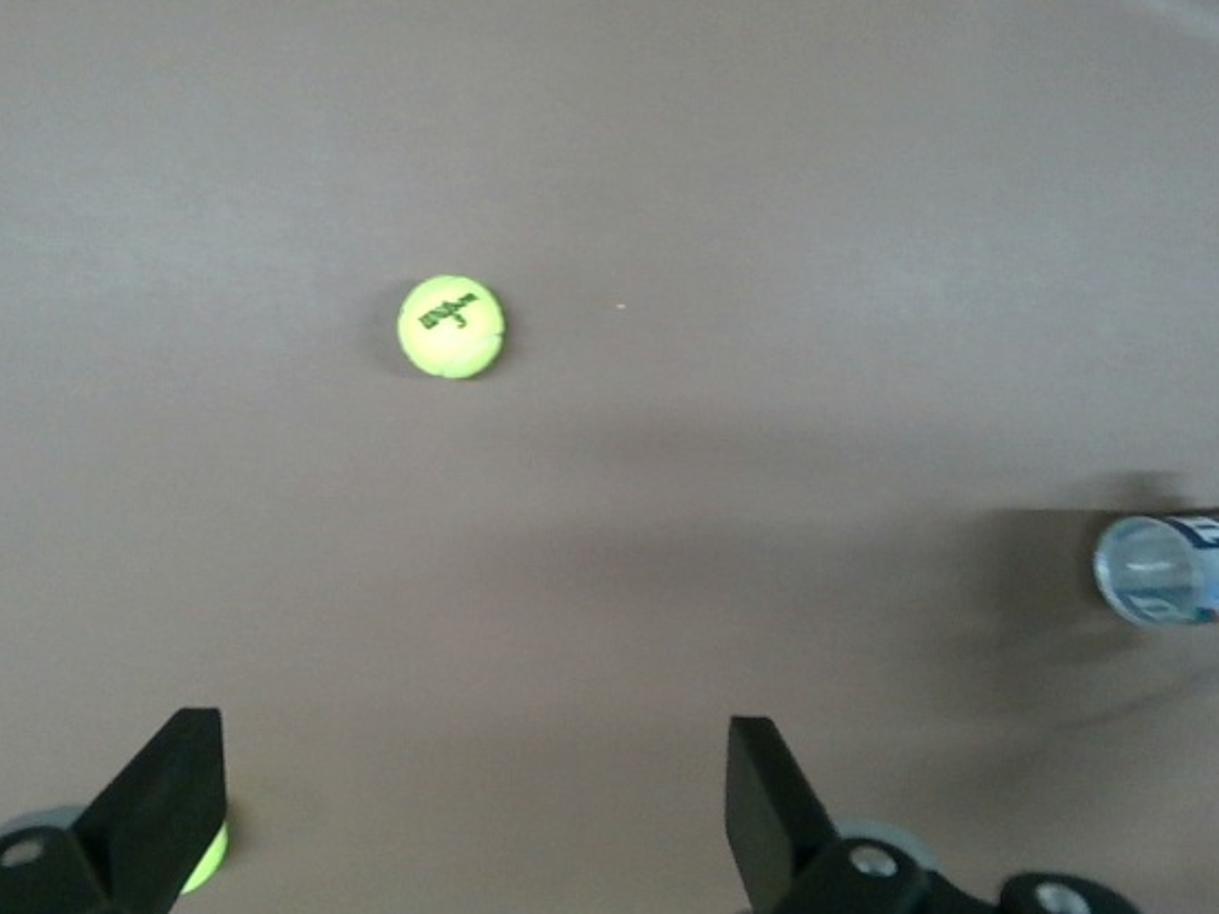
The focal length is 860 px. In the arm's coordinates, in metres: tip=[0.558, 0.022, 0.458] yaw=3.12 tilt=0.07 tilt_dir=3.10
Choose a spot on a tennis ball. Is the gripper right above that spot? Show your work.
Tennis ball: pixel (451, 319)
Where the gripper would land: (473, 469)
Offset right in the picture ≈ -0.011 m
Offset up in the picture ≈ 0.106 m
Picture right, in the arm's axes = (cos(yaw), sin(yaw)) = (cos(3.12), sin(3.12)) = (-1.000, 0.022)
Picture up, in the arm's axes = (-sin(yaw), cos(yaw)) = (-0.022, -1.000)
Move = offset right · picture right + offset up · picture up = -0.011 · (-1.000, 0.022) + 0.106 · (-0.022, -1.000) = (0.009, -0.106) m
Goal = tip + move = (0.558, 0.022) + (0.009, -0.106) = (0.567, -0.084) m
Distance to move = √(0.009² + (-0.106)²) = 0.106 m
Lined up (within 0.02 m)? 0.106 ≥ 0.02, so no
